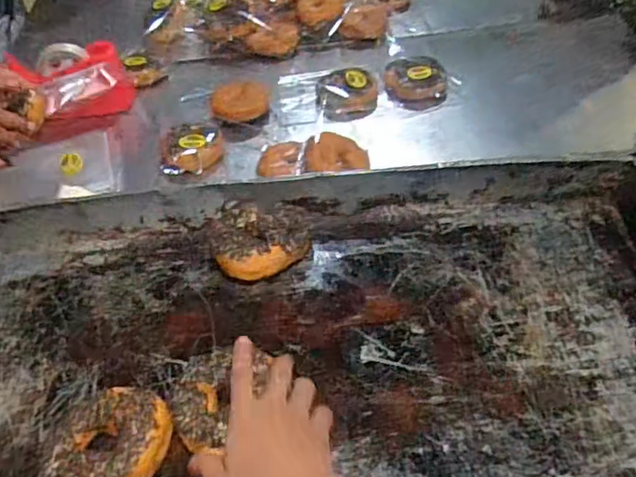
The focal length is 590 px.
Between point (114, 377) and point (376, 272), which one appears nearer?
point (114, 377)

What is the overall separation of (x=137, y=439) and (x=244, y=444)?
0.100 m

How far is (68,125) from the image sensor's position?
0.994m

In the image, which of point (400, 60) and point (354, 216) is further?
point (400, 60)

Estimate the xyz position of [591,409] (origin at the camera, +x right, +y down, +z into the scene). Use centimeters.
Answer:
(24.3, 15.2, 52.9)

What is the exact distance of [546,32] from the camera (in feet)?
3.610

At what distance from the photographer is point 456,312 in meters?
0.584

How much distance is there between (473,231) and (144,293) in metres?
0.360

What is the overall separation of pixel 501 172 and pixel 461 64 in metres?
0.503

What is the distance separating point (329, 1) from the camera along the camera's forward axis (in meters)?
1.155

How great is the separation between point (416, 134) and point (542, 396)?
0.556m

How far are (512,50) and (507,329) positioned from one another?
2.267 feet

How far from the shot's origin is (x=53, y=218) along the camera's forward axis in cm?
63.2

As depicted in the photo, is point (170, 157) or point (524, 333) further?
point (170, 157)

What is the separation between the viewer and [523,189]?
663 millimetres

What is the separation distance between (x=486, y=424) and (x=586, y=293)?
196mm

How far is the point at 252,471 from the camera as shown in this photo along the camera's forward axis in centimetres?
40.8

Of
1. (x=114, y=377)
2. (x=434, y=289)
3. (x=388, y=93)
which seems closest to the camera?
(x=114, y=377)

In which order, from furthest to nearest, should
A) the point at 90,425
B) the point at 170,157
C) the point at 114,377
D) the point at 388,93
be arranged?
the point at 388,93
the point at 170,157
the point at 114,377
the point at 90,425

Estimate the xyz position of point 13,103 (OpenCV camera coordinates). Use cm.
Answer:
(-36.5, -16.2, 70.6)

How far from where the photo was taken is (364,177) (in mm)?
682

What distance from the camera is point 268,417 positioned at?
16.76 inches

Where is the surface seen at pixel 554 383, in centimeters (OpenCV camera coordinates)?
(21.6, 13.2, 54.5)
